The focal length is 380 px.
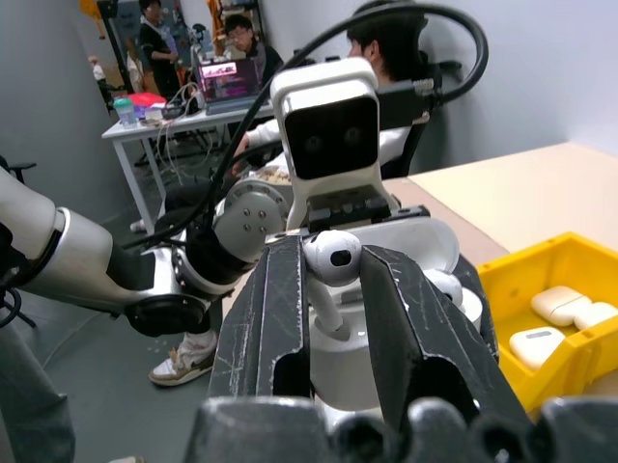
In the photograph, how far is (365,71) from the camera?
0.158 metres

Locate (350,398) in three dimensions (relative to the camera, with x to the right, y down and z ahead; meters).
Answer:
(0.015, 0.053, 0.120)

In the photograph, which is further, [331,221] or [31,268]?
[31,268]

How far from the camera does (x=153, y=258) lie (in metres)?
0.324

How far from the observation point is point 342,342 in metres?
0.117

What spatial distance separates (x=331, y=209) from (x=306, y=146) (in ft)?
0.098

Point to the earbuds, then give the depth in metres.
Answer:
(330, 253), 0.096 metres

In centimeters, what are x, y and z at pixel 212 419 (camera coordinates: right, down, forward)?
(-1.0, 2.1, 4.3)

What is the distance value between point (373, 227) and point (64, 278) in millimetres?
241

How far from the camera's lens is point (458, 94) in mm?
181

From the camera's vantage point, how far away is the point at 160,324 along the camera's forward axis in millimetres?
324

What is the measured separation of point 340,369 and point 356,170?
92 mm

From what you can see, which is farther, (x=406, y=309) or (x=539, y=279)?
(x=539, y=279)

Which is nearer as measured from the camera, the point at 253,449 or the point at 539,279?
the point at 253,449

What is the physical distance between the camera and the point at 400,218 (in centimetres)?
16.3

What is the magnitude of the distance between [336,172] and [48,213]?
0.214 metres

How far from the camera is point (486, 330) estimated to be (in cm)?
12.2

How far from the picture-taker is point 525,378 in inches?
11.50
